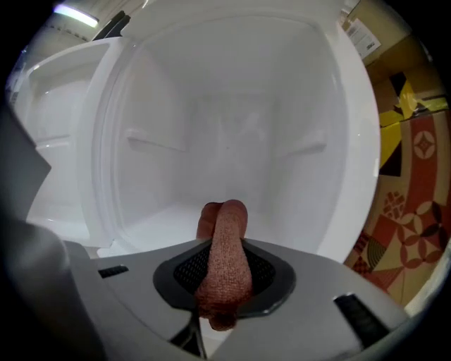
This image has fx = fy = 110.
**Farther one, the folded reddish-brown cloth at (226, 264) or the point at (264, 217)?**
The point at (264, 217) is more distant.

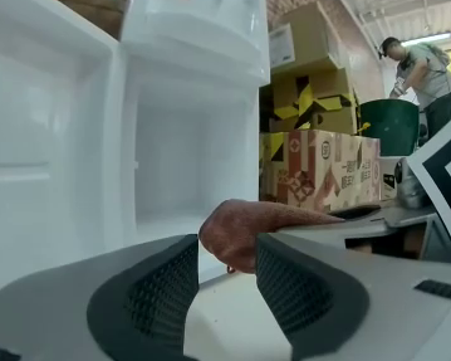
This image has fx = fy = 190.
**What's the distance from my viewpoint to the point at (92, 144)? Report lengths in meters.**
0.206 m.

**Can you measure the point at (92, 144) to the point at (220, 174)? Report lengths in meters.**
About 0.319 m.

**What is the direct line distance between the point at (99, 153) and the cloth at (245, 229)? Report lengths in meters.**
It's about 0.191 m.

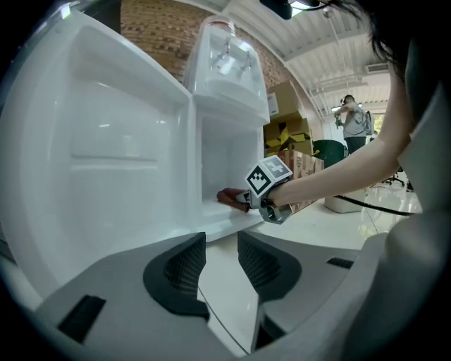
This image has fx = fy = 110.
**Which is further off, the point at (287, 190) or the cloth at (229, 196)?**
That would be the cloth at (229, 196).

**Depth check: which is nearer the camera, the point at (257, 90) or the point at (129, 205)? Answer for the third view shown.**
Closer: the point at (129, 205)

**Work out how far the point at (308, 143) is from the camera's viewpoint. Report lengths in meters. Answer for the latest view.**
Depth: 0.526 m.

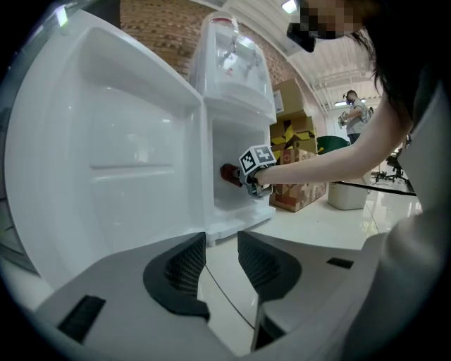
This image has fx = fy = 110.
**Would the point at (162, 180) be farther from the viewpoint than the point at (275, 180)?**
Nope.

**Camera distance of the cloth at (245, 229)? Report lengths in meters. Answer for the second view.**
0.179 m or so.

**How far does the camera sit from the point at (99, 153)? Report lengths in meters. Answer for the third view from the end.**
0.210 m from the camera.

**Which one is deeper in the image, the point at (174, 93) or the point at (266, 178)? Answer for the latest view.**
That's the point at (266, 178).

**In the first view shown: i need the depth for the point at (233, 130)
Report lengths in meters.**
The depth is 0.216 m.

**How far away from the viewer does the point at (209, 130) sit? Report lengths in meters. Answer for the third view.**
Around 0.364 m.

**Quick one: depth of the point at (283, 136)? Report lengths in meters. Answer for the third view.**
I'd say 0.607 m.

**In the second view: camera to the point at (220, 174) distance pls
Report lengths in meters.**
The camera is 0.486 m from the point at (220, 174).

